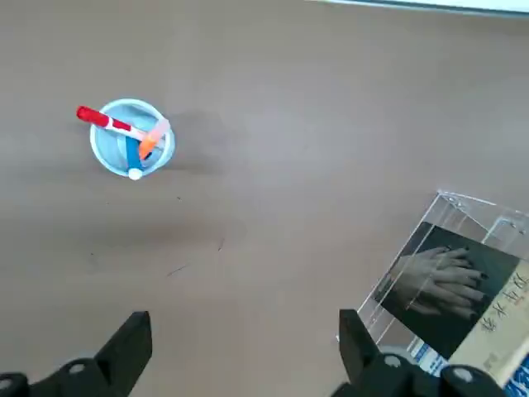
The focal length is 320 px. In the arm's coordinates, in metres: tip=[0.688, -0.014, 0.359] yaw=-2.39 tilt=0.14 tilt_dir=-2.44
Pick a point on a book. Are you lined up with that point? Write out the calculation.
Book: pixel (447, 283)
Where the gripper would land: (229, 207)
Offset right in the picture: about 0.312 m
Offset up in the picture: about -0.108 m
Picture right, in the arm's axes = (cos(yaw), sin(yaw)) = (cos(-2.39), sin(-2.39)) = (-0.731, -0.683)
Picture up, in the arm's axes = (-sin(yaw), cos(yaw)) = (0.683, -0.731)
Move = offset right * picture right + offset up * picture up = 0.312 * (-0.731, -0.683) + (-0.108) * (0.683, -0.731) = (-0.302, -0.134) m
Target = tip + move = (0.688, -0.014) + (-0.302, -0.134) = (0.386, -0.148) m
Length of the move = sqrt((-0.302)^2 + (-0.134)^2) = 0.330 m
Lined up (within 0.02 m)? 0.330 >= 0.02, so no
